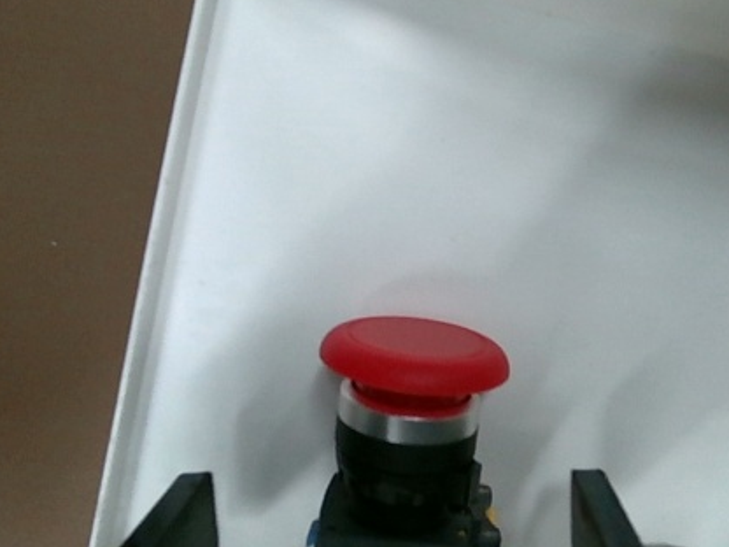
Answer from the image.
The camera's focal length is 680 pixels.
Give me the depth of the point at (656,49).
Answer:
144 mm
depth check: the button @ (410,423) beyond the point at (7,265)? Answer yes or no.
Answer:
no
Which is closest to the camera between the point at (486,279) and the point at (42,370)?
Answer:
the point at (486,279)
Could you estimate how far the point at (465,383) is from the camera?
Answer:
134 mm
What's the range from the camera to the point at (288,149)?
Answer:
154 mm
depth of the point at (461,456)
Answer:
139 mm
